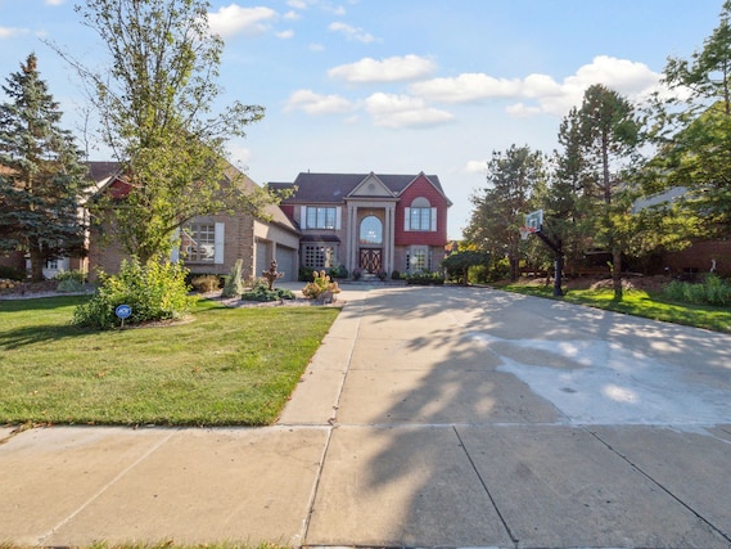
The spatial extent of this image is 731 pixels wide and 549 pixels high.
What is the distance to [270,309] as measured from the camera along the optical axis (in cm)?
1209

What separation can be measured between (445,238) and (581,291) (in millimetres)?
11901

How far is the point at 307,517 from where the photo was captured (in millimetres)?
2332

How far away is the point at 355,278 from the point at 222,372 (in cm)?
2433

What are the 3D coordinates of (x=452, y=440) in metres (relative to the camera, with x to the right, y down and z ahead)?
(0.73, 1.38, 3.38)

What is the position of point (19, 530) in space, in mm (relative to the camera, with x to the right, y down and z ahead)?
(-1848, 1368, 2215)

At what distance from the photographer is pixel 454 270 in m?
29.1

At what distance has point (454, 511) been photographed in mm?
2384

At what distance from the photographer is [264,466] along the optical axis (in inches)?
115

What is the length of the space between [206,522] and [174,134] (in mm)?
9458

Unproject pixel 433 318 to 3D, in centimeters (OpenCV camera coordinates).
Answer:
(178, 114, 1058)

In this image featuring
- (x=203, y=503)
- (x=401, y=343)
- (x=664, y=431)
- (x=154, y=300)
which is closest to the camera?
(x=203, y=503)

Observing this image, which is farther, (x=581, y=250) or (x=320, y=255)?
(x=320, y=255)

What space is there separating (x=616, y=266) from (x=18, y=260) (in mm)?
29927

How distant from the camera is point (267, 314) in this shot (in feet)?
35.2

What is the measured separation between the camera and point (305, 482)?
2.70 metres

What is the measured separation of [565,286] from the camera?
77.3 ft

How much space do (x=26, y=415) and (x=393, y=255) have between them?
1090 inches

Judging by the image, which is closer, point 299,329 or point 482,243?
point 299,329

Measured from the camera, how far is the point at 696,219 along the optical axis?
16375 millimetres

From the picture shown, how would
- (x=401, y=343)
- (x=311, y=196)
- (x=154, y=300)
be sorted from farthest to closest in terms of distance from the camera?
(x=311, y=196), (x=154, y=300), (x=401, y=343)

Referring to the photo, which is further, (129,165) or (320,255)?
(320,255)

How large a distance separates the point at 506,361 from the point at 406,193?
26453 millimetres
